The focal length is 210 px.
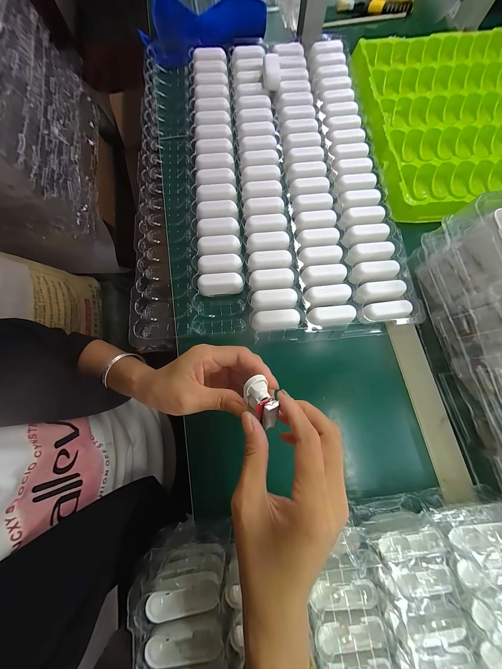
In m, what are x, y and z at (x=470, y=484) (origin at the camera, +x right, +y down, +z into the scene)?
(0.259, 0.177, 0.252)

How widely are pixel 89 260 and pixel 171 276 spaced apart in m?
0.710

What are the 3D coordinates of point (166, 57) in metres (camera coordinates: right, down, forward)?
(-0.161, -0.528, 0.406)

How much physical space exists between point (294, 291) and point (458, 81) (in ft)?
1.764

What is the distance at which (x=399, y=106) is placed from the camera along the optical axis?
0.367m

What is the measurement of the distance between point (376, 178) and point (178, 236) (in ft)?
1.060

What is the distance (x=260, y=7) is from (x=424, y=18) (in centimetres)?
60.4

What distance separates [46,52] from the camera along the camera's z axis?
0.607 metres

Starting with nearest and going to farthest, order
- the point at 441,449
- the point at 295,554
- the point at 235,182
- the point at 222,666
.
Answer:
the point at 295,554
the point at 222,666
the point at 441,449
the point at 235,182

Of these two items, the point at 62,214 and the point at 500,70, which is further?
the point at 62,214

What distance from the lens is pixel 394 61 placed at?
1.322ft

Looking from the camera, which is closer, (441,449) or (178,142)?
(441,449)

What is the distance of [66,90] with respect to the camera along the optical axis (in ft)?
2.208

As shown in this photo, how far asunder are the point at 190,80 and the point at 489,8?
587 mm

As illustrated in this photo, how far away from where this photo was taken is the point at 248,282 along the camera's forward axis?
297mm

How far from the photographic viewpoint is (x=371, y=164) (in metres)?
0.335

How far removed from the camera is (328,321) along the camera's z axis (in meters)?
0.279

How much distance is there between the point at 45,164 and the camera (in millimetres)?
546

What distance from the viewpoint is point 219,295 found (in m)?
0.312

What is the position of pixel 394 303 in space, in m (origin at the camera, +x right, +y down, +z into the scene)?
(0.190, -0.040, 0.281)

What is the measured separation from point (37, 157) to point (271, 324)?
29.06 inches

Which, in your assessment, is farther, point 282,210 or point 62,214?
point 62,214

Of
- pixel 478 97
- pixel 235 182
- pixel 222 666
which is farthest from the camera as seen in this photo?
pixel 478 97
